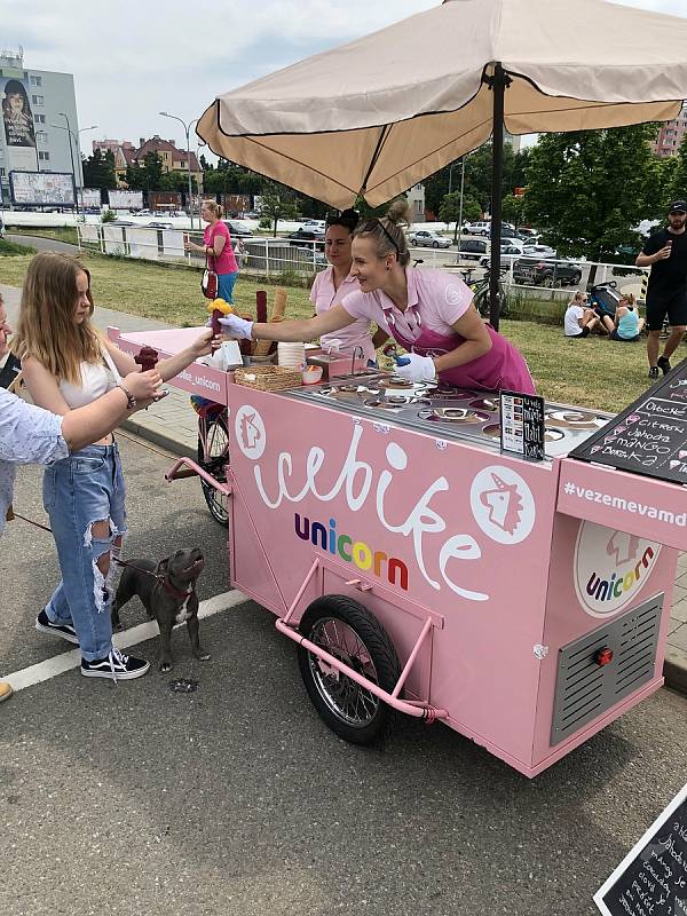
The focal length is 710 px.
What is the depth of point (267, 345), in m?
3.760
